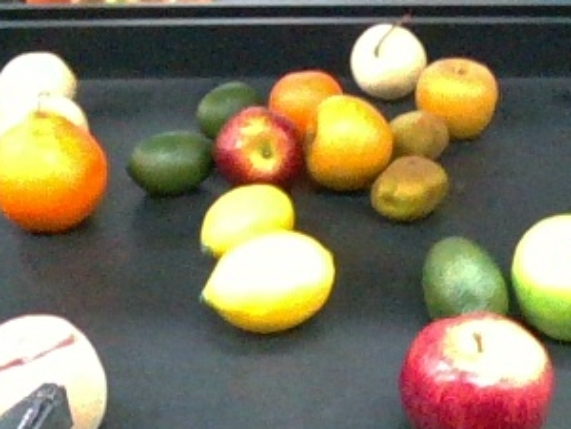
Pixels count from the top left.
Q1. To push the red apple away from the lemon, should I put my hand on the left or right side of the red apple, as seen from the camera?
(1) left
(2) right
A1. (1)

Q2. Does the smaller yellow fruit seen at (246, 218) miss out on being the less distant of it and the red apple from the lens?
(1) yes
(2) no
A2. (1)

Q3. Suppose a straight sweep across the picture passes the avocado and then the lemon. Does it end on the right or left side?
(1) left
(2) right
A3. (1)

Q4. If a cursor that belongs on the red apple sat on the smaller yellow fruit seen at (246, 218) instead, which way would it be off, right or left?
(1) left
(2) right
A4. (1)

Q5. Suppose a sound pulse were emitted from the camera. Which would it hit sooner, the smaller yellow fruit seen at (246, 218) or the red apple?
(1) the smaller yellow fruit
(2) the red apple
A5. (2)

Q6. From the camera's viewpoint, should the smaller yellow fruit seen at (246, 218) be moved right or left to close the sideways gap to the avocado?
(1) left
(2) right
A6. (2)

